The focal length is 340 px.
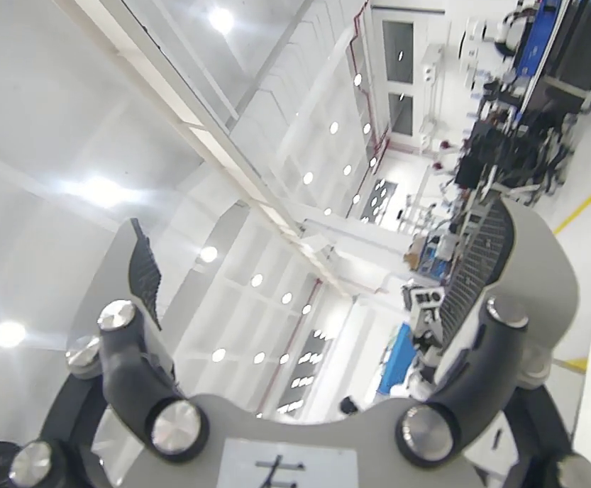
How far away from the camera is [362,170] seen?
23.559 ft

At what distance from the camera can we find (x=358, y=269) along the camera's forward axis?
6.78m

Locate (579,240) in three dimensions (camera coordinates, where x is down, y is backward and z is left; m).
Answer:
(-0.031, -2.862, -2.430)

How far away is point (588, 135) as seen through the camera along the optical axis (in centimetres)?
332.7

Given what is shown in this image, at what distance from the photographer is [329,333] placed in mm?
6809

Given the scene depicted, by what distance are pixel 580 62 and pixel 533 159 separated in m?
1.74

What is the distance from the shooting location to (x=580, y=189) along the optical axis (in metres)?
3.18

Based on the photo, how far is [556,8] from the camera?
217.4 centimetres

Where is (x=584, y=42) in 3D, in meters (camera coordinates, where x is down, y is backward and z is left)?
(-1.479, -2.267, -2.171)

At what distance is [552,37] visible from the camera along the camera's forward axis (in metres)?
2.21

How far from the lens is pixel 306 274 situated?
22.643 ft

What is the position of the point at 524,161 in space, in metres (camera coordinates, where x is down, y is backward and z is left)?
(-1.013, -4.034, -2.826)

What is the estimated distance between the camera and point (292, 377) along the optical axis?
267.86 inches
